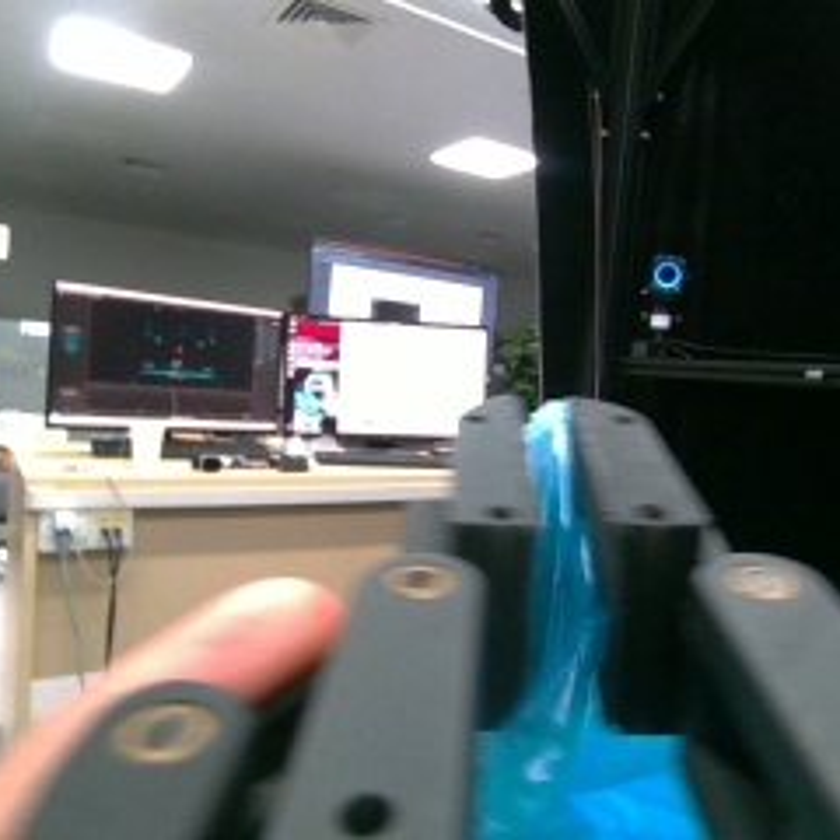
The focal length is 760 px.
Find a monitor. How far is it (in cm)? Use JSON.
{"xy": [162, 358], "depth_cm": 201.3}
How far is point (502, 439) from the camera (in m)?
0.10
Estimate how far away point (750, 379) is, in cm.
140.7
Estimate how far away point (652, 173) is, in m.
1.67
